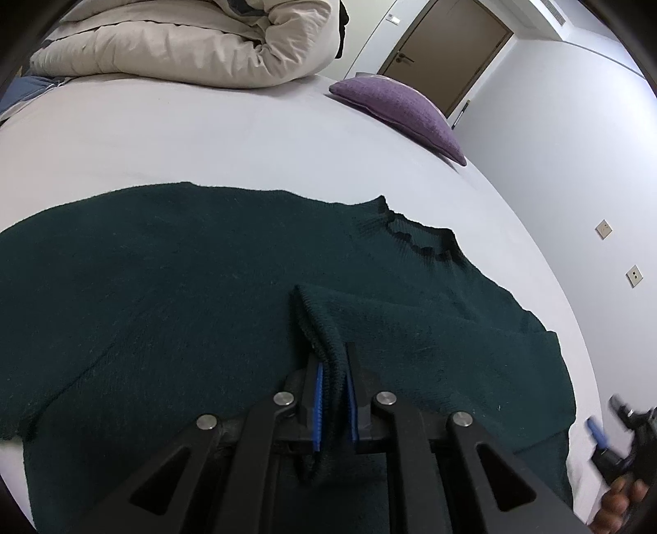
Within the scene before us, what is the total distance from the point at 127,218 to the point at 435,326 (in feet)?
0.645

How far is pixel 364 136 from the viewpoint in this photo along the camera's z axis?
38.8cm

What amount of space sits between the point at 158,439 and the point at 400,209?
0.280 m

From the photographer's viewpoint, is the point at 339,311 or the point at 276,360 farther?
the point at 339,311

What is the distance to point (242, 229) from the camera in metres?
0.140

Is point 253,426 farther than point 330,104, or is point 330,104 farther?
point 330,104

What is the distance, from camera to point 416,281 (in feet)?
0.596

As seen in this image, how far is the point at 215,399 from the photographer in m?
0.085

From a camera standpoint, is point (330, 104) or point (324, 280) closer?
point (324, 280)

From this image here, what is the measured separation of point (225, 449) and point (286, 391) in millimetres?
32

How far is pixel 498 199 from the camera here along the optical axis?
27.01 inches

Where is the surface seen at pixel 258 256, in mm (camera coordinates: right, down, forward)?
(-38, -15, 135)

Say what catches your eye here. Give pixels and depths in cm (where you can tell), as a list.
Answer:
- bed (205,136): 19.6 cm
- rolled cream duvet (185,45)
- purple cushion (407,111): 52.6 cm
- brown door (448,54)
- dark green sweater (164,288): 9.9 cm

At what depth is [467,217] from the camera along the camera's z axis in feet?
1.208

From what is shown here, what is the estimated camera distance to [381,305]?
0.139 m

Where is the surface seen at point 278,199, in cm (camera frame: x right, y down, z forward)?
(-3.5, -5.9, 16.8)

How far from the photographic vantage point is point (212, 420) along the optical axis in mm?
64
